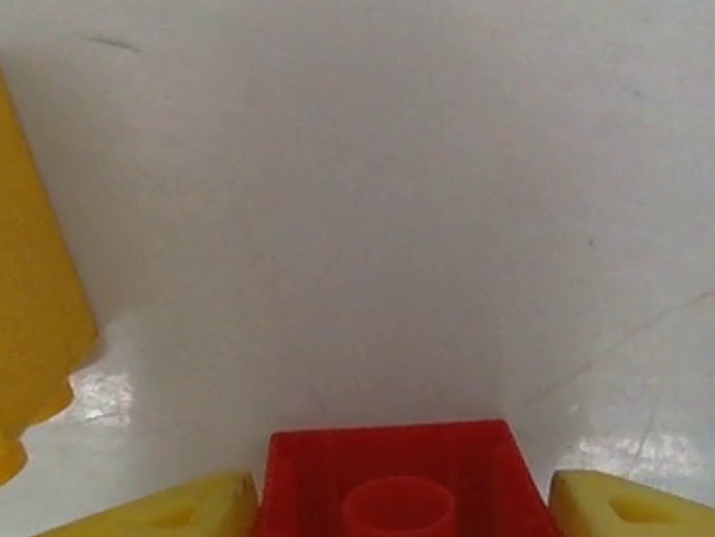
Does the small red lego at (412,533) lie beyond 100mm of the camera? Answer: No.
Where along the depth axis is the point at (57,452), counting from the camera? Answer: Approximately 110mm.
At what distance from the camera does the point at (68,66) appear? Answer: Approximately 98mm.
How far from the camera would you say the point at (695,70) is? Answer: Approximately 101mm.
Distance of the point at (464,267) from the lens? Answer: Approximately 106mm.
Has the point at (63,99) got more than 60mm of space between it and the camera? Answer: Yes.
